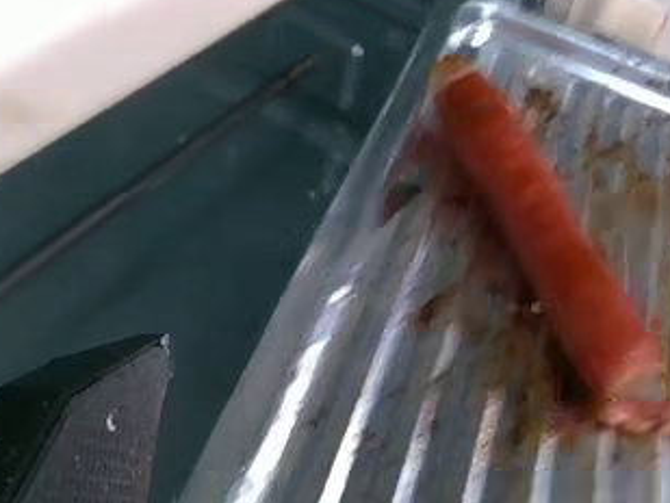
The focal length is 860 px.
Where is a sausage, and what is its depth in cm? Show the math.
Location: (608, 341)
Edges: (520, 268), (585, 232)
Span in the image = √((585 − 520)² + (268 − 232)²) = 74 px
Physical span ≈ 1.7 cm
Distance = focal length × physical span / span in the image = 860 × 1.7 / 74 = 19.8 cm
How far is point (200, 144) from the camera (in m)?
0.30
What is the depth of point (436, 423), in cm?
18.2
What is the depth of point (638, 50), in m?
0.29
